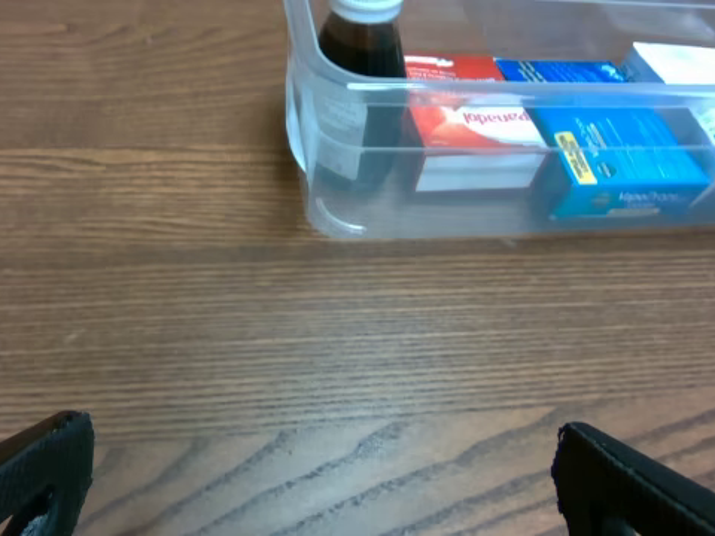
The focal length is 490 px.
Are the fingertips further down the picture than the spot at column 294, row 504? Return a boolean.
False.
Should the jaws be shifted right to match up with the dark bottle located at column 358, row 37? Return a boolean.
True
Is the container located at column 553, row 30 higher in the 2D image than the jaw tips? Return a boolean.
True.
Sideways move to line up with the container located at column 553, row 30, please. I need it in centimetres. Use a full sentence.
Taken left-right from the claw, the container located at column 553, row 30 is located 14.0 centimetres right.
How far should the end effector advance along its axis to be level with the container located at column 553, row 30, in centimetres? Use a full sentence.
Along the tool axis, the container located at column 553, row 30 sits beyond the tool tip by 25.4 centimetres.
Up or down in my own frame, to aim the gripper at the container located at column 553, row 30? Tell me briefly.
Move up.
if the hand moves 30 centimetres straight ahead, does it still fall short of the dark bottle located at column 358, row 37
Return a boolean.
False
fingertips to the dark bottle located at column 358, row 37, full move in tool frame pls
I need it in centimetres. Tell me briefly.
Move 1.5 centimetres right, 7.0 centimetres up and 14.9 centimetres forward.
